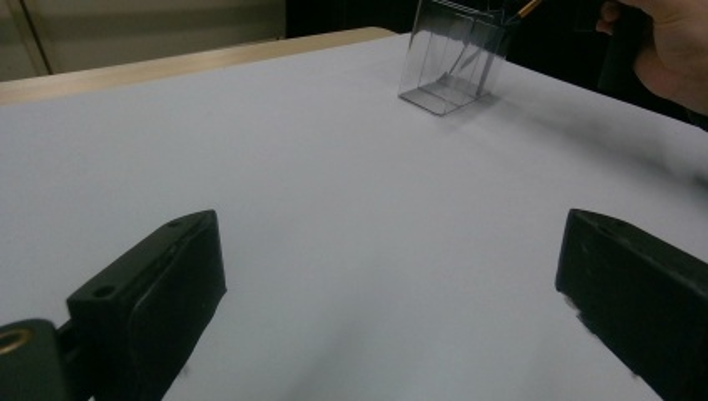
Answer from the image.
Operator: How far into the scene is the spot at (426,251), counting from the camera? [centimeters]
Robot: around 22.3 centimeters
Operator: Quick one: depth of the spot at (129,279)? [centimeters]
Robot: around 5.9 centimeters
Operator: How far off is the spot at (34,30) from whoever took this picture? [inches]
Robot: around 43.1 inches
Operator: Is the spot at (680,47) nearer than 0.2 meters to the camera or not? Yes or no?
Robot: no
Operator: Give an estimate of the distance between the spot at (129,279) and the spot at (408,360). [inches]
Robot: around 5.4 inches
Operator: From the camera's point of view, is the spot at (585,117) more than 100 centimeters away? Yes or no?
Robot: no
